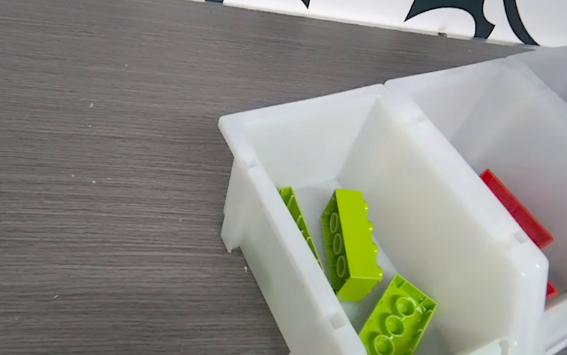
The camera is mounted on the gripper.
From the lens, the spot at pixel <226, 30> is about 44.5 cm away.
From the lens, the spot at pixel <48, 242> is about 25.5 cm away.
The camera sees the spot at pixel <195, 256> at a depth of 27.6 cm.
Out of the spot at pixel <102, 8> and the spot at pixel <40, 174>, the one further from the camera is the spot at pixel <102, 8>.
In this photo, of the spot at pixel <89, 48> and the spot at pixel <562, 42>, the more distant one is the spot at pixel <562, 42>.
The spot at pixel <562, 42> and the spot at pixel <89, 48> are 59.8 cm apart.
